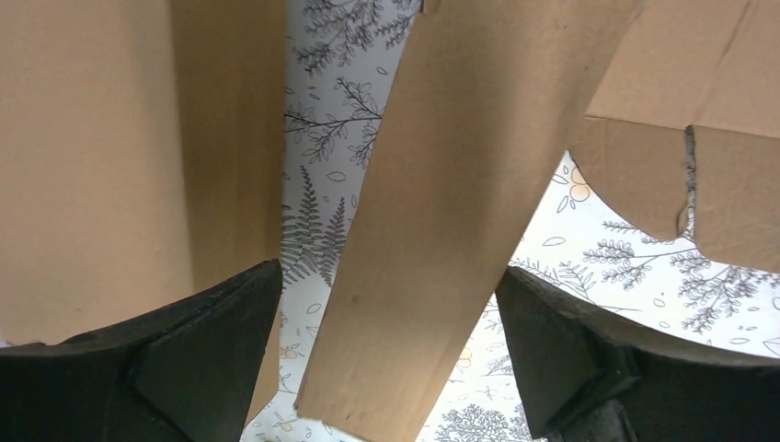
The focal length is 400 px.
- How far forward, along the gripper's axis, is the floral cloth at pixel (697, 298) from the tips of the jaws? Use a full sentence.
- The forward distance from the fingertips along the tool axis to the floral cloth at pixel (697, 298) is 0.9 inches.
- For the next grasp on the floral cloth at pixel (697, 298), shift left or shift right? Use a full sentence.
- Compared with the jaws, the floral cloth at pixel (697, 298) is off to the right.
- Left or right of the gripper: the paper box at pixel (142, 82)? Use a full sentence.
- For alignment with the paper box at pixel (142, 82), the direction of travel is left.
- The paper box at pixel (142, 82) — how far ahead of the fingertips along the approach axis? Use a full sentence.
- The remaining forward travel before the fingers are even with the paper box at pixel (142, 82) is 1.5 inches.
